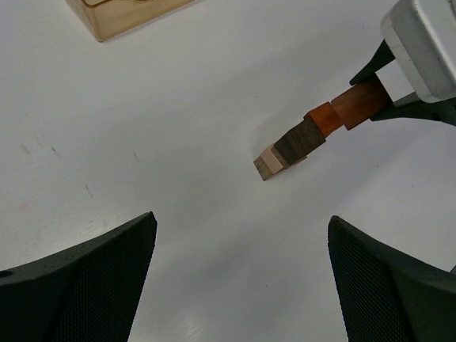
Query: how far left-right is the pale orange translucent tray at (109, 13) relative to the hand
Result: Left: 163 millimetres
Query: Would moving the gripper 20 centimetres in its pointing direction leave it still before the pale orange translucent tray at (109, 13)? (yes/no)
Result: Yes
